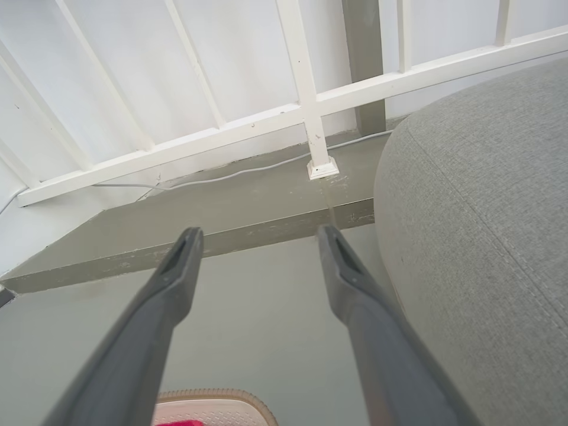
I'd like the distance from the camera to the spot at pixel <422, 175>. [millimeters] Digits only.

288

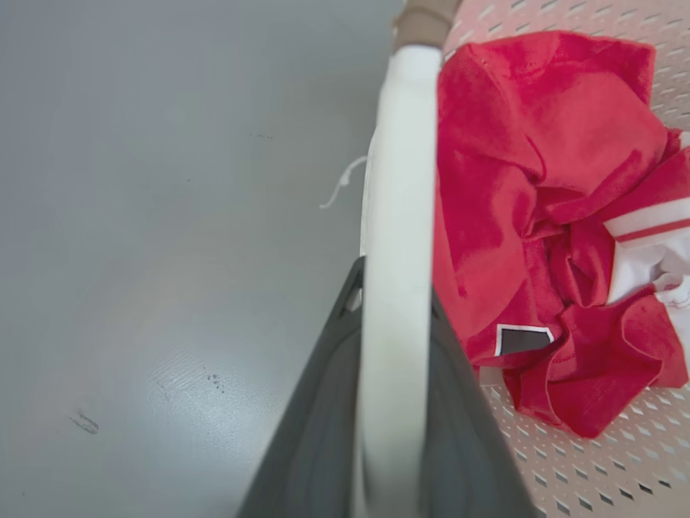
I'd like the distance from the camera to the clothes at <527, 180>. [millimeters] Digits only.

120

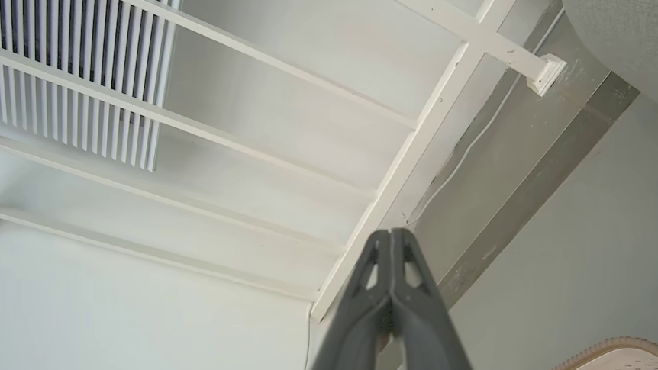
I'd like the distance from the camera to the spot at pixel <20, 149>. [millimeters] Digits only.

851

